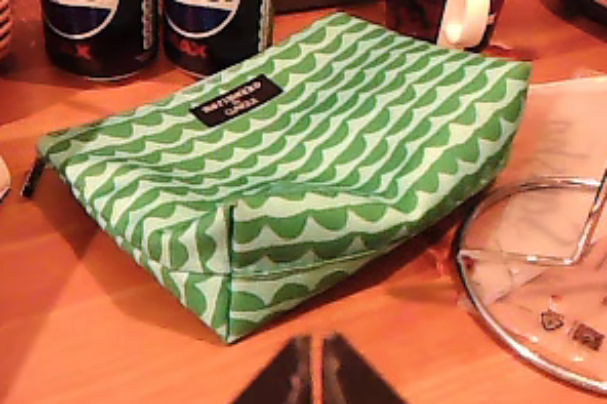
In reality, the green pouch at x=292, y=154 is 0.219 metres wide.
